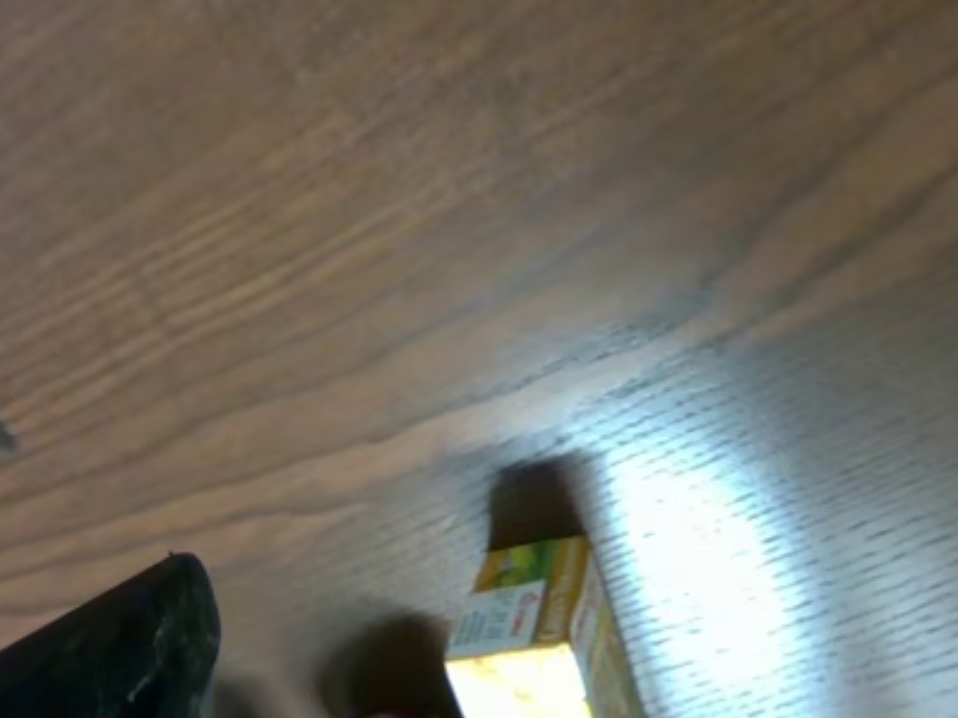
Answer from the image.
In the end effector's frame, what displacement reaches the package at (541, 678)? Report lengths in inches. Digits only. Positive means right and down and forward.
-0.6, +4.4, +3.4
